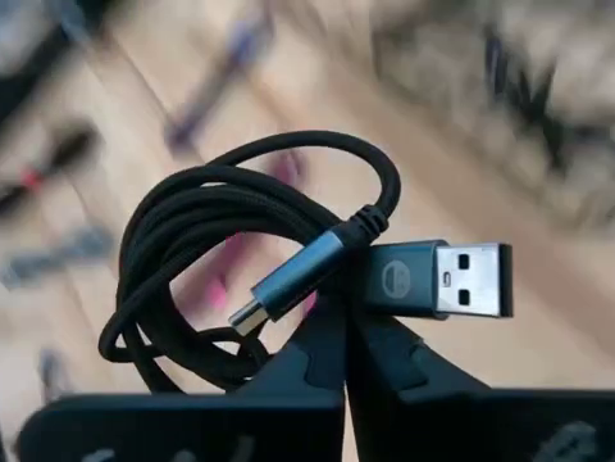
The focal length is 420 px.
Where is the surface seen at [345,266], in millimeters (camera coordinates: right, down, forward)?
(9, 9, 101)

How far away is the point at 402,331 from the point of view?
0.079m

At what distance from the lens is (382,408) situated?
0.070 meters

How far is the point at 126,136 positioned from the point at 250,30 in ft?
0.568

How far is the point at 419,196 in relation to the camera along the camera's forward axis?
28.9cm

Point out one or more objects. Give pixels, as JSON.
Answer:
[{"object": "coiled black cable", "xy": [224, 275]}]

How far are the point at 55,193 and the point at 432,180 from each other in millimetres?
417

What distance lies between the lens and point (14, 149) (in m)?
0.533

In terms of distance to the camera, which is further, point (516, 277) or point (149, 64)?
point (149, 64)

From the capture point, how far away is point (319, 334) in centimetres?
7.7

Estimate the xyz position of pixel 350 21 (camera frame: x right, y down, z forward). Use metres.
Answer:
(0.037, -0.180, 0.358)

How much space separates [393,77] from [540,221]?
0.502ft

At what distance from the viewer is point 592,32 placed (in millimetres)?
271

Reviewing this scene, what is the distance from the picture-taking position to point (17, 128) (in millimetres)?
543

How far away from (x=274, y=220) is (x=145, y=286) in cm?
4.2

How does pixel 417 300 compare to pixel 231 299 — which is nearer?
pixel 417 300

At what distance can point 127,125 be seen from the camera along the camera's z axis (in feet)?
1.475

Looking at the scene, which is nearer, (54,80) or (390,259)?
(390,259)
